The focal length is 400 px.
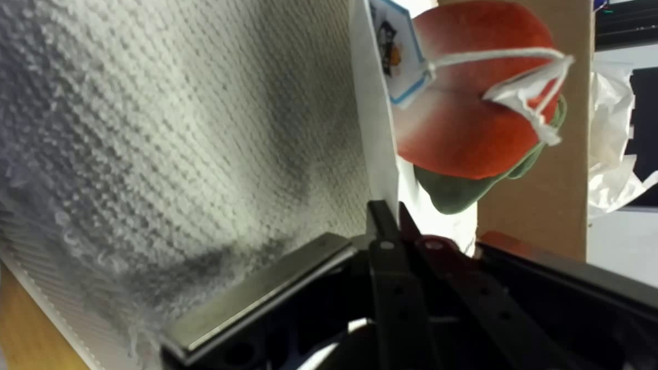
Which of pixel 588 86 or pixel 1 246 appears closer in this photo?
pixel 1 246

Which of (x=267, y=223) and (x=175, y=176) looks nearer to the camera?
(x=175, y=176)

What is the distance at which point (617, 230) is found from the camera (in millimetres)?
1474

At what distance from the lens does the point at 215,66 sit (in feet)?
0.441

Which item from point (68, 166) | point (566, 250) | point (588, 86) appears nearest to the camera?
point (68, 166)

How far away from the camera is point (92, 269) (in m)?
0.124

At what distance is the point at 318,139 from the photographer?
186mm

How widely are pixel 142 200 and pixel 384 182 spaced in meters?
0.091

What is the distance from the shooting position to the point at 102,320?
0.150 m

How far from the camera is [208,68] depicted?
13.2 cm

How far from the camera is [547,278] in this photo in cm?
11.0

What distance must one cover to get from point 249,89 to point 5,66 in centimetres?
7.1

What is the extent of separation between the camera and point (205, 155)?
13.0 centimetres

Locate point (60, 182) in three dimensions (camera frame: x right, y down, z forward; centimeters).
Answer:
(-7.3, -0.1, 10.9)

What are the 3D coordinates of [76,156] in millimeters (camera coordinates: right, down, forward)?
(-67, -8, 106)

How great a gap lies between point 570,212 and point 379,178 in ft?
0.850

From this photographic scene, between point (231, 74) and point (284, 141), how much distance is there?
0.036 m

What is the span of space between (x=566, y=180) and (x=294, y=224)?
0.269 metres

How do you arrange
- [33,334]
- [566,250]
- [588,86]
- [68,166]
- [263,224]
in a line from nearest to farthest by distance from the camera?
[68,166] → [263,224] → [33,334] → [588,86] → [566,250]

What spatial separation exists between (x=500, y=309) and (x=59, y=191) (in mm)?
117

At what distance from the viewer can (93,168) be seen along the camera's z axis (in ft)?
0.354

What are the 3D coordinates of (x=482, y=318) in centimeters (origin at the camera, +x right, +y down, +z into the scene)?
(3.2, 2.8, 8.6)

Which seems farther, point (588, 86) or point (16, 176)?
point (588, 86)
